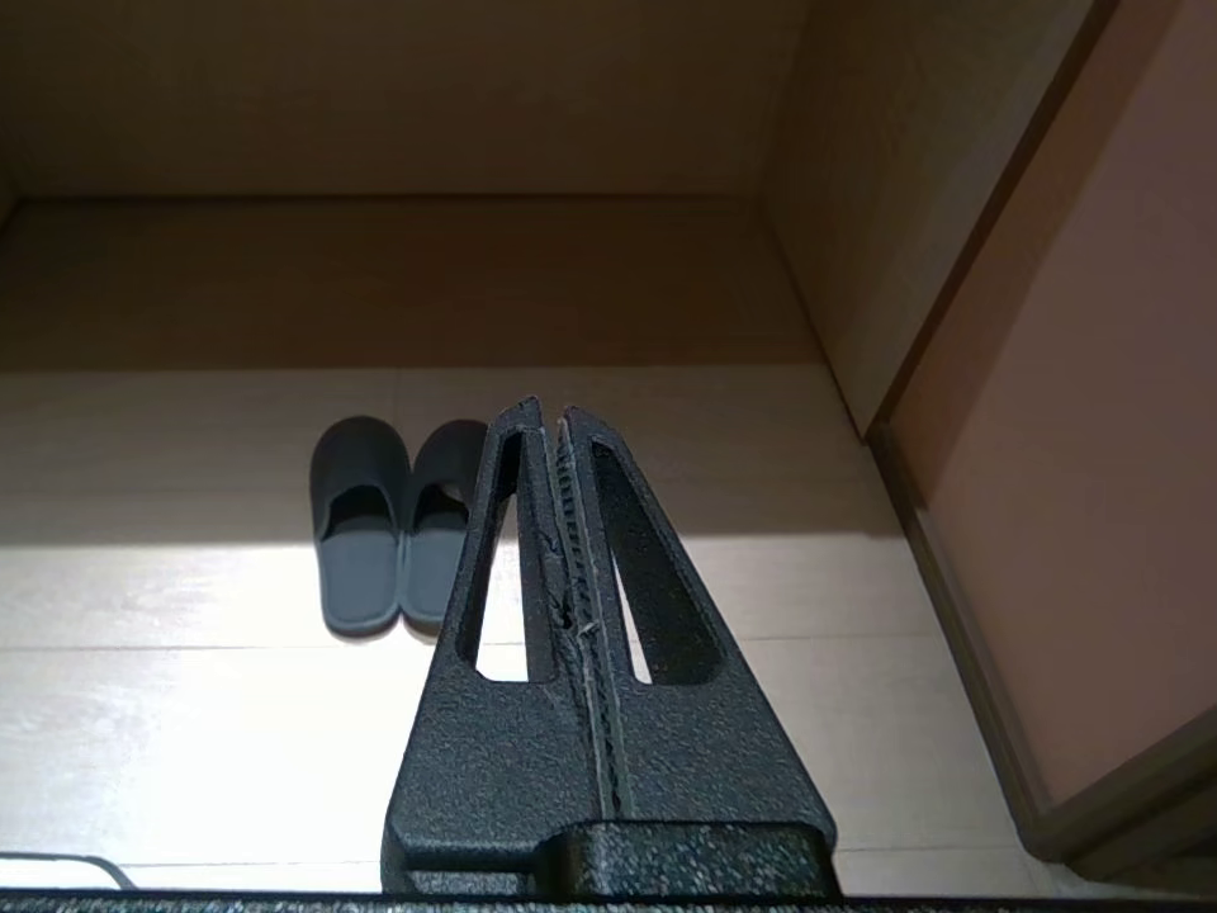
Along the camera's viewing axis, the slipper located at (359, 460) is 868 millimeters out.
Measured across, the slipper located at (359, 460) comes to 84 millimeters.
